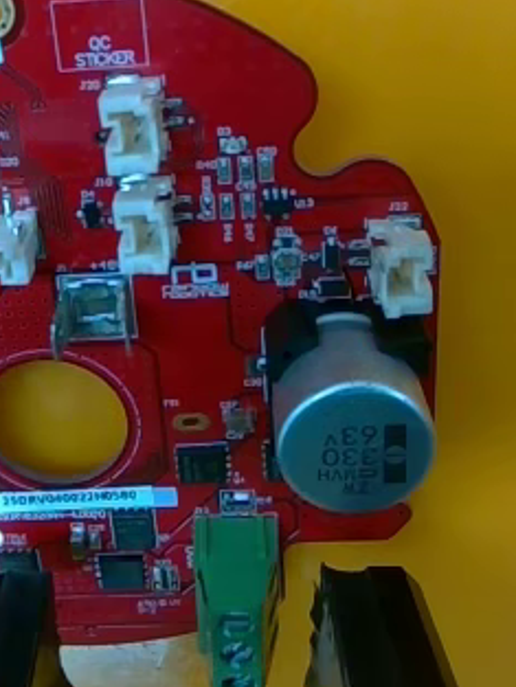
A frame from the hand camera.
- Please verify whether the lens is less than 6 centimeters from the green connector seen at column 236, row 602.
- no
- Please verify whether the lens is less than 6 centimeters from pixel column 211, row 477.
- no
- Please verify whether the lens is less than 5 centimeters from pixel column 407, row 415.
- no
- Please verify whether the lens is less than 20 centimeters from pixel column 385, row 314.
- yes
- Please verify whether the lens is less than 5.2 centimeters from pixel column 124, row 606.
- no
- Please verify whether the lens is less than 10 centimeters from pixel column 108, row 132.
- yes
